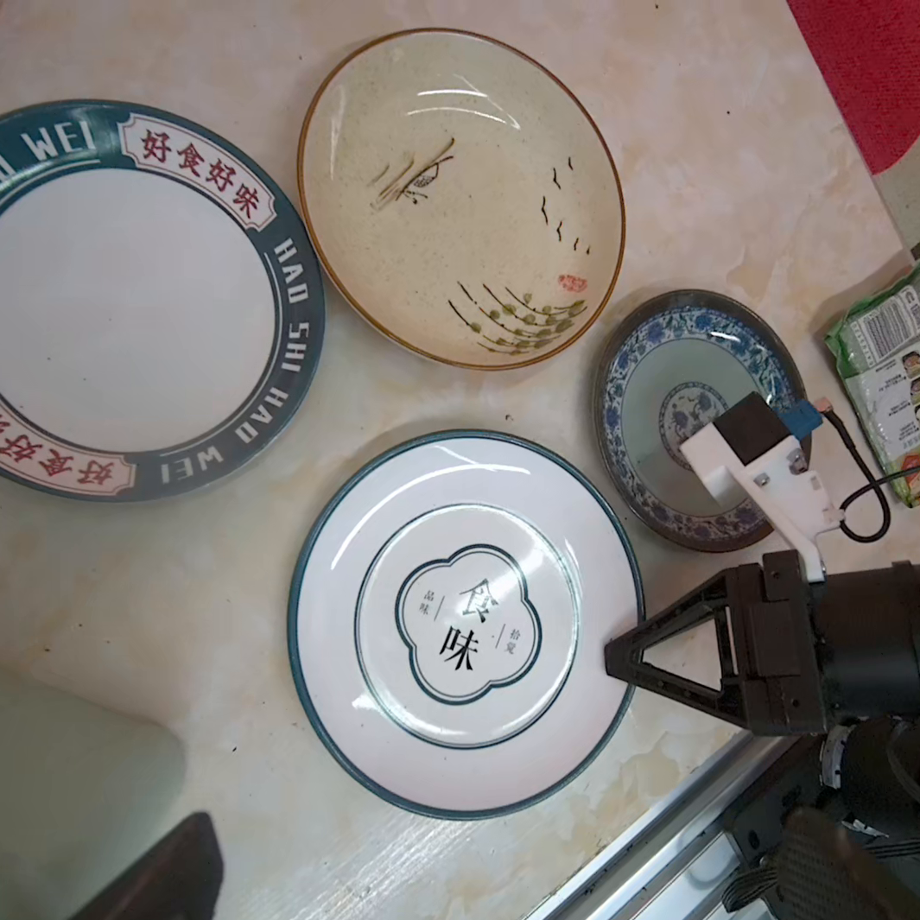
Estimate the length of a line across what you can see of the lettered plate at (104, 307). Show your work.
Actual span ≈ 18.0 cm
Edges: (101, 101), (101, 500)
Span in pixels = 500 - 101 = 399 px
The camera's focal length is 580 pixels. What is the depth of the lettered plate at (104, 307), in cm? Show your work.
Distance from the camera = focal length × actual span / span in pixels = 580 × 18.0 / 399 = 26.2 cm
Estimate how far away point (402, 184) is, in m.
0.324
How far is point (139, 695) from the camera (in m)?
0.270
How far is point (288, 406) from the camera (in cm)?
28.6
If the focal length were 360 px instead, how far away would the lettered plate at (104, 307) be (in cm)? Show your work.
Distance from the camera = focal length × actual span / span in pixels = 360 × 18.0 / 399 = 16.2 cm
